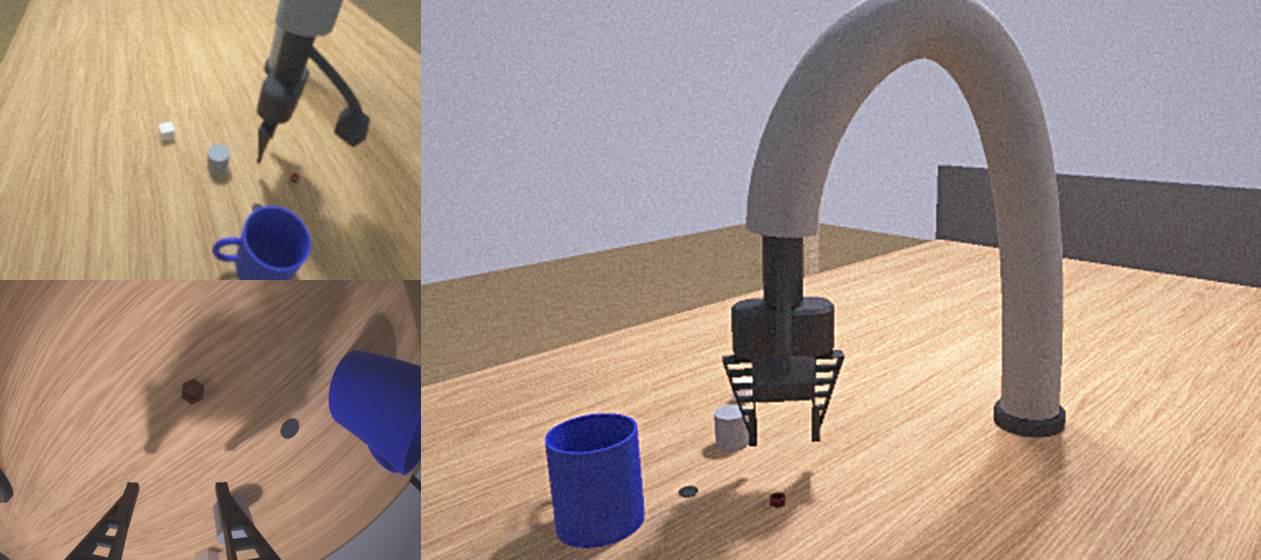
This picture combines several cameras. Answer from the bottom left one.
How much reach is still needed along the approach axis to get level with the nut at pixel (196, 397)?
2.6 centimeters
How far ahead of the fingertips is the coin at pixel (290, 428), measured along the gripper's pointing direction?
3.2 centimeters
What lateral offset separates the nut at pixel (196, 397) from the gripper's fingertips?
right by 1.5 centimeters
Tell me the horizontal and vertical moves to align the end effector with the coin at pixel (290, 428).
right by 10.5 centimeters and up by 3.4 centimeters
